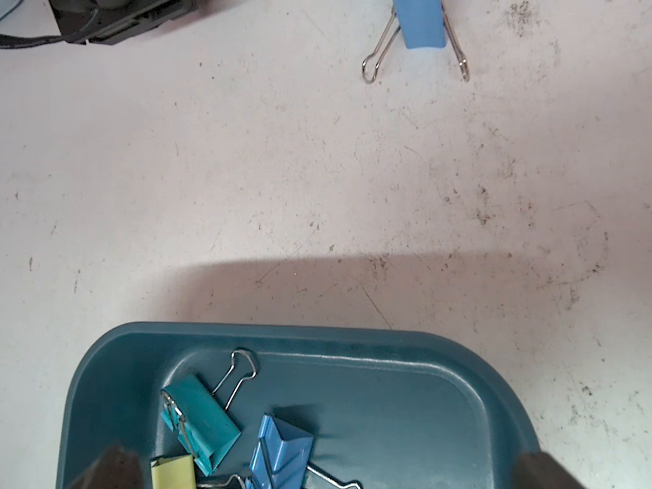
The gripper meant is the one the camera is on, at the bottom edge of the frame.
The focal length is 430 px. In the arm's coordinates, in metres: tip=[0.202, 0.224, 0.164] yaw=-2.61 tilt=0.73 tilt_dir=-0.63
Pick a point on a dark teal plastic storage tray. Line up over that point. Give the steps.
Dark teal plastic storage tray: pixel (419, 424)
Spot straight below the gripper: (428, 387)
Error right in the picture ~ -0.006 m
Error up in the picture ~ -0.018 m
Picture right, in the arm's axes = (cos(yaw), sin(yaw)) = (cos(-2.61), sin(-2.61)) = (-0.862, -0.507)
Picture up, in the arm's axes = (-sin(yaw), cos(yaw)) = (0.507, -0.862)
Move = error right * picture right + error up * picture up = -0.006 * (-0.862, -0.507) + (-0.018) * (0.507, -0.862) = (-0.004, 0.019) m
Goal = tip + move = (0.202, 0.224) + (-0.004, 0.019) = (0.198, 0.243) m
Length of the move = sqrt((-0.004)**2 + 0.019**2) = 0.019 m
Lined up before the move (within 0.02 m)? 0.019 < 0.02, so yes
